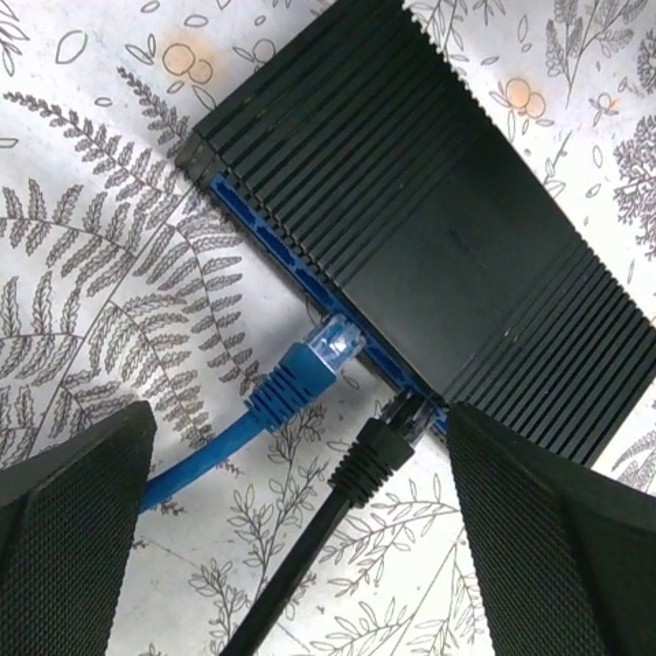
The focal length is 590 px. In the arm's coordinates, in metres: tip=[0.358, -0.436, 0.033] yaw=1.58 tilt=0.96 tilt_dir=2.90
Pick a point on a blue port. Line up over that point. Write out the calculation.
Blue port: at (253, 219)
Spot straight below the gripper: (301, 408)
Offset right in the picture ≈ -0.013 m
Offset up in the picture ≈ 0.047 m
Picture right, in the arm's axes = (cos(yaw), sin(yaw)) = (cos(1.58), sin(1.58)) = (-0.009, 1.000)
Picture up, in the arm's axes = (-sin(yaw), cos(yaw)) = (-1.000, -0.009)
Move = offset right * picture right + offset up * picture up = -0.013 * (-0.009, 1.000) + 0.047 * (-1.000, -0.009) = (-0.047, -0.013) m
New position = tip + move = (0.358, -0.436) + (-0.047, -0.013) = (0.311, -0.449) m
Distance to move = sqrt((-0.047)^2 + (-0.013)^2) = 0.049 m
Already lined up (within 0.02 m)? 0.049 >= 0.02, so no
